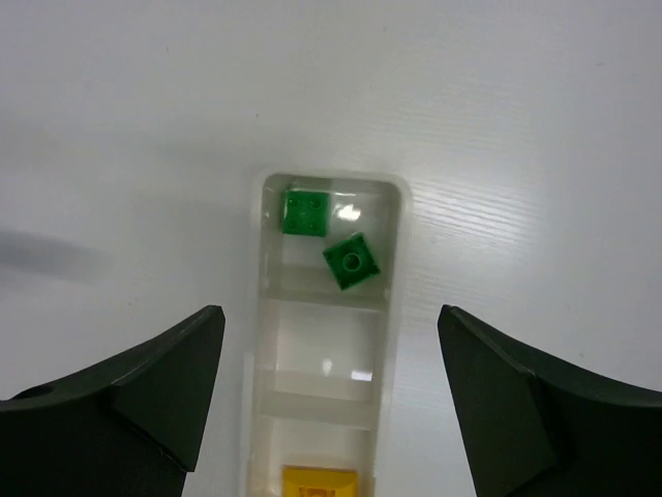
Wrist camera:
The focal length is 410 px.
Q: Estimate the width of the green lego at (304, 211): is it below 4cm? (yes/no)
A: yes
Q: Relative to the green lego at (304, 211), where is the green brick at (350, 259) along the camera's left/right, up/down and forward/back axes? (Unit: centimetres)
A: right 3 / down 3 / forward 0
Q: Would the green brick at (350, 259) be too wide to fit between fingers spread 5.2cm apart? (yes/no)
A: no
